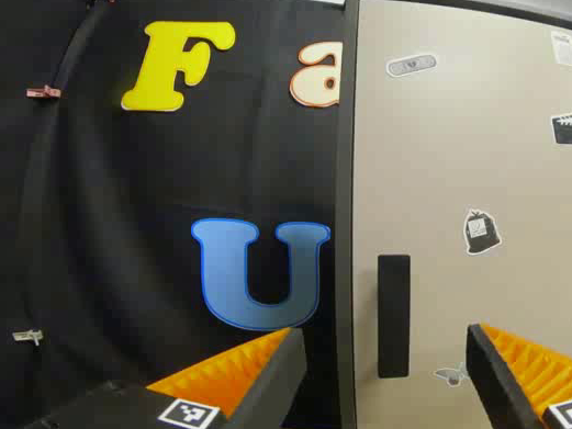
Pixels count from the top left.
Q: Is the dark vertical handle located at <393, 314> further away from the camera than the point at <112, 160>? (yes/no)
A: No.
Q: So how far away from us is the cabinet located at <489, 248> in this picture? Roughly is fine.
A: 0.31 m.
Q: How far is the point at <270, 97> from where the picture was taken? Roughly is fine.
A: 0.85 m.
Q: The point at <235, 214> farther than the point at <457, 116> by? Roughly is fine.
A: 0.49 m.
